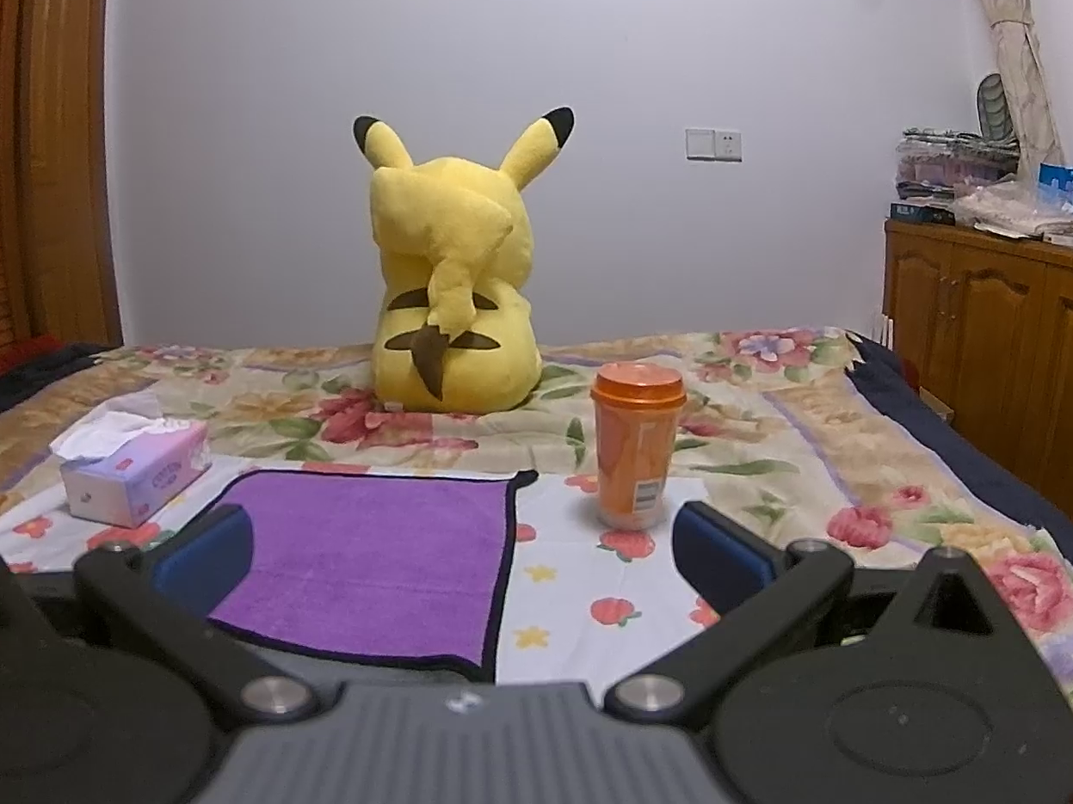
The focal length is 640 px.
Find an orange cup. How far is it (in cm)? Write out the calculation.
Position in the image: (637, 397)
Endpoints: (597, 446), (673, 446)
Size in the image = 673 − 597 = 76 px
Real size ≈ 6.4 cm
Distance = focal length × real size / size in the image = 640 × 6.4 / 76 = 53.9 cm
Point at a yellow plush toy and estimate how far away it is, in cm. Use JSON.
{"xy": [451, 227], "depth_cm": 80.8}
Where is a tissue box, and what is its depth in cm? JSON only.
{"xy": [126, 487], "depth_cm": 51.6}
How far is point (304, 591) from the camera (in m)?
0.447
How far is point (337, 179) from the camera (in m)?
1.844
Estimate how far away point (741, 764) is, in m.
0.043
